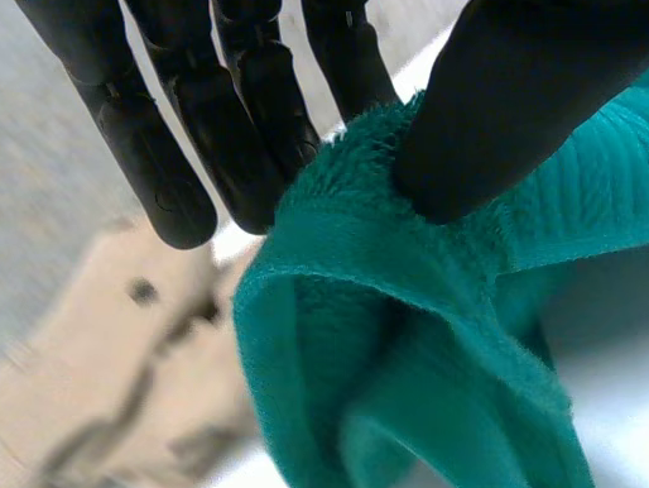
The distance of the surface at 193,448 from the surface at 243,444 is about 3.1 cm.
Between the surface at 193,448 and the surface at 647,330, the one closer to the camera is the surface at 647,330.
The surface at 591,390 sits 18.3 cm from the camera.
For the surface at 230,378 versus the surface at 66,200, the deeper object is the surface at 66,200.
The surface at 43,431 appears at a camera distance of 27.5 cm.
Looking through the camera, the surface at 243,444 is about 26.8 cm away.
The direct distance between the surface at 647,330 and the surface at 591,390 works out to 3.2 cm.
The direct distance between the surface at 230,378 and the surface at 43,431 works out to 12.4 cm.
